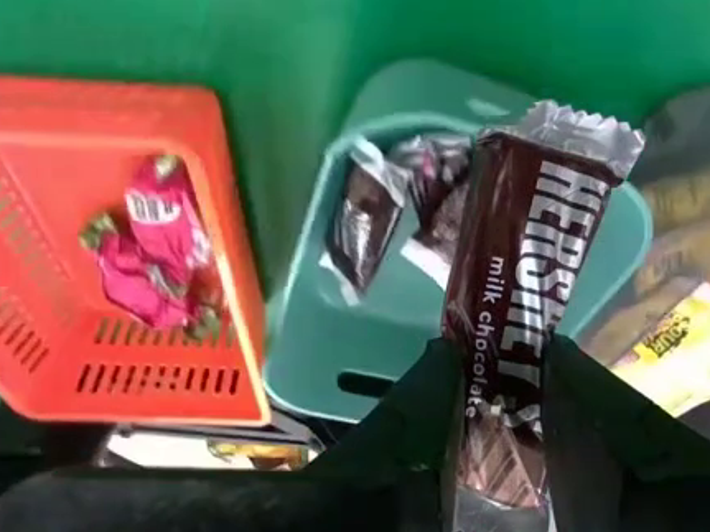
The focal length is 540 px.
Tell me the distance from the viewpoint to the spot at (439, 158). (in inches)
7.5 inches.
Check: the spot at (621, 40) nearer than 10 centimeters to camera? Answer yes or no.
No.
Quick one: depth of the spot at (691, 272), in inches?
8.1 inches.
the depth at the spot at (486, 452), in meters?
0.094 meters.
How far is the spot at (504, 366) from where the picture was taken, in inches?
3.7 inches.
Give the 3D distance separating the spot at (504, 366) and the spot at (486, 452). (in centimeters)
1.6 centimeters.
